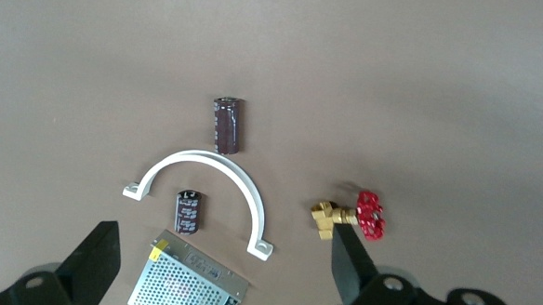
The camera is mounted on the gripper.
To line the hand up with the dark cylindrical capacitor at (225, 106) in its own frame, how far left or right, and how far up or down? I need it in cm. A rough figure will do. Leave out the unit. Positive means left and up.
2, 4

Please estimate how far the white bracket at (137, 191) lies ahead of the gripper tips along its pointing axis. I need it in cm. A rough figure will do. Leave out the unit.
29

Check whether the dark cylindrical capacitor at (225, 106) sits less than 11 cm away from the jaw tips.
no

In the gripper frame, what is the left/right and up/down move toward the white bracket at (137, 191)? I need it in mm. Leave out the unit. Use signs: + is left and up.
132, -71

